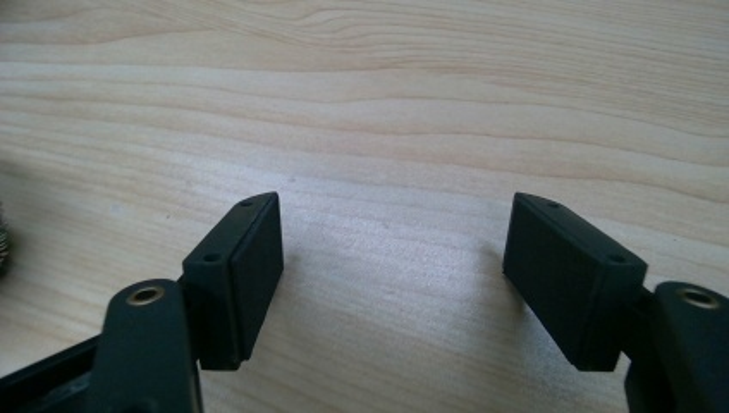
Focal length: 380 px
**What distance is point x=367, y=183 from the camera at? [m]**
0.120m

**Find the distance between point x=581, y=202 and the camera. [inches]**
4.6in

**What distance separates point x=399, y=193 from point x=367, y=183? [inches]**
0.4in

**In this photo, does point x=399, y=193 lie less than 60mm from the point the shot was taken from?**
No

